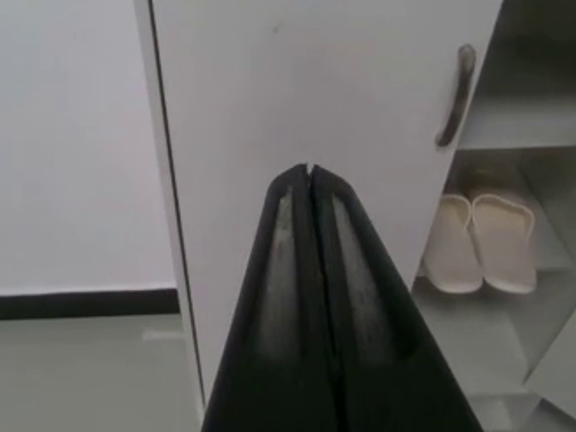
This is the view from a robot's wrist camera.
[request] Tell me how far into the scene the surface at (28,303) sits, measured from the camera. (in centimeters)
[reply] Approx. 97.2 centimeters.
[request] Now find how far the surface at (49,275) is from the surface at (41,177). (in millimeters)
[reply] Approx. 219 millimeters.
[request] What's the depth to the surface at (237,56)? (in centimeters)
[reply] Approx. 38.3 centimeters.
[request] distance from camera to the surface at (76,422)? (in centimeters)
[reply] Approx. 89.5 centimeters.
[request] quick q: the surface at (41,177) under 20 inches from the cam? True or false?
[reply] False.
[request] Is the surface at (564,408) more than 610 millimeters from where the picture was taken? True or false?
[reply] True.
